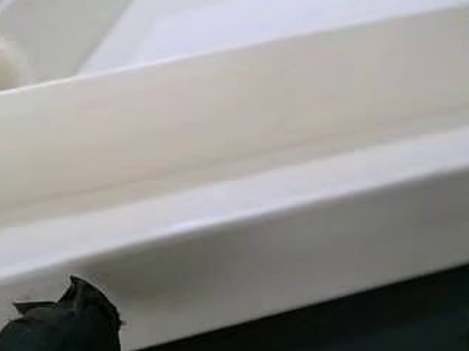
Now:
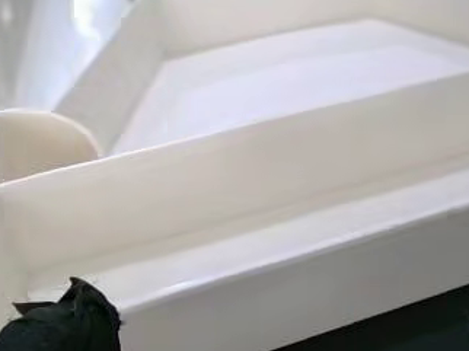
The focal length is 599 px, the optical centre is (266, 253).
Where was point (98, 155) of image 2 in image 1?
[31, 78]
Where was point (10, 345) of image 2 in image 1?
on the gripper
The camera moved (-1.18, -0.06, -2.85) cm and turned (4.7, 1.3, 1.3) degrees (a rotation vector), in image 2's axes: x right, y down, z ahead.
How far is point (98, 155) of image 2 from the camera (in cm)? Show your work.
Same point in image 1: (31, 78)
Lens distortion: small
With the camera's turn undone = (31, 78) rotated by (-4.7, -1.3, -1.3) degrees = (17, 134)
Parallax in x = 17 − 98 = -81 px
Pixels from centre = 17 − 266 = -249 px
Depth = (focal length × move right − pixels from centre × move ahead) / parallax = (599 × (-1.18) − (-249) × (-2.85)) / (-81) = (-706.82 − 709.65) / (-81) = -1416.47 / (-81) = 17.5 cm
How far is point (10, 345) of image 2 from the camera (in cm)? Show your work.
Same point in image 1: it moves with the camera, so can't triangulate
Depth by eye ≈ 7.6 cm
